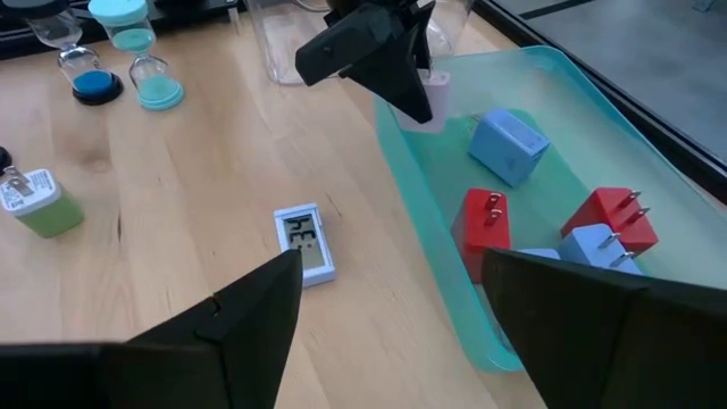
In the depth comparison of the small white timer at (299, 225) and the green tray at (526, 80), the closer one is the small white timer.
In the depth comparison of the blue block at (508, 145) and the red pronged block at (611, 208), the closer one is the red pronged block.
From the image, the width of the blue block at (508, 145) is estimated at 5.9 cm.
